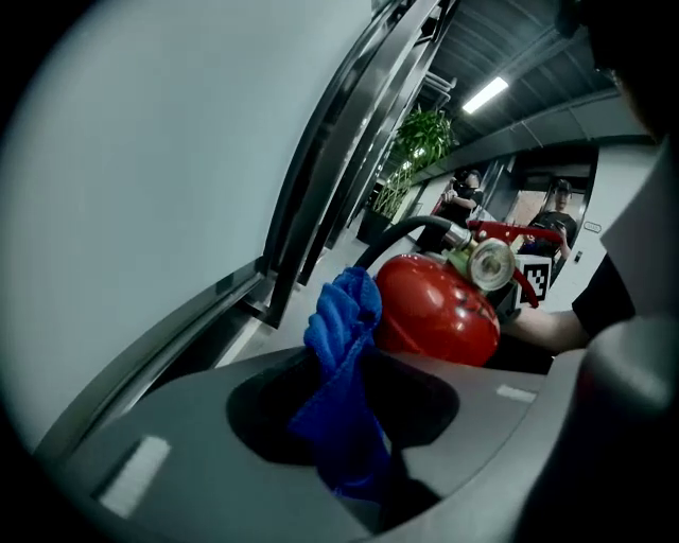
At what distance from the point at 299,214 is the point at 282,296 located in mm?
183

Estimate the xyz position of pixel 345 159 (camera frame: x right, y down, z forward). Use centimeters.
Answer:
(1.1, -18.0, 23.3)

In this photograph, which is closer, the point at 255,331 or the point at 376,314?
the point at 376,314

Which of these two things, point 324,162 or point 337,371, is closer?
point 337,371

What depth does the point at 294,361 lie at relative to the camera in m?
0.070

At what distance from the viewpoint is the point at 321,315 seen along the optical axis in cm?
10.0

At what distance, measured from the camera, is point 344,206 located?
3.742 ft

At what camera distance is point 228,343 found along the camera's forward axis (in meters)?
0.331

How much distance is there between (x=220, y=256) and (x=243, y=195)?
0.096 metres

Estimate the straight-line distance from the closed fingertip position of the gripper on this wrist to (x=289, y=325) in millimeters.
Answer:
436

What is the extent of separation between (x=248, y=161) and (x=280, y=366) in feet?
0.755

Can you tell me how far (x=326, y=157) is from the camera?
0.753ft

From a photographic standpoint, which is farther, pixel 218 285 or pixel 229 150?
pixel 218 285

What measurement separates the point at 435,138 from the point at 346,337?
2.102 m

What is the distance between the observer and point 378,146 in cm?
94.2

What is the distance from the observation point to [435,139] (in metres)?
1.260

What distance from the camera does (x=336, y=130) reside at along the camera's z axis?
8.22 inches

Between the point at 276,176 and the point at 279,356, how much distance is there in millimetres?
283

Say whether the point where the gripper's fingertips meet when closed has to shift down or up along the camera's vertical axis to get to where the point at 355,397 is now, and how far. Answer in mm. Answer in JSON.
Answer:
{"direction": "down", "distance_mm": 26}

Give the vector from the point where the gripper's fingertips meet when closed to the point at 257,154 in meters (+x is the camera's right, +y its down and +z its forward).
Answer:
(-0.117, -0.208, 0.064)

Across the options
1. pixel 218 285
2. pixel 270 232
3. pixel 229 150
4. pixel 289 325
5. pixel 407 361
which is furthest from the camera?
pixel 289 325

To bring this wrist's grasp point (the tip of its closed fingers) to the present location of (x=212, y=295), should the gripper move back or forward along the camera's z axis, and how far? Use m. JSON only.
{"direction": "forward", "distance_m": 0.118}

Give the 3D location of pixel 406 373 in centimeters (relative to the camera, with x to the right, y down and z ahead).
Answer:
(3.0, 4.6, 5.9)

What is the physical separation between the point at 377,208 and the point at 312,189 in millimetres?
1801

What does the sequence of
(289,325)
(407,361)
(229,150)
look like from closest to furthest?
(407,361)
(229,150)
(289,325)

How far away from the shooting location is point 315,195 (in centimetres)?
25.8

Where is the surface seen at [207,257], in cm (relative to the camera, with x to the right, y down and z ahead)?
(-17.9, -1.6, 18.2)
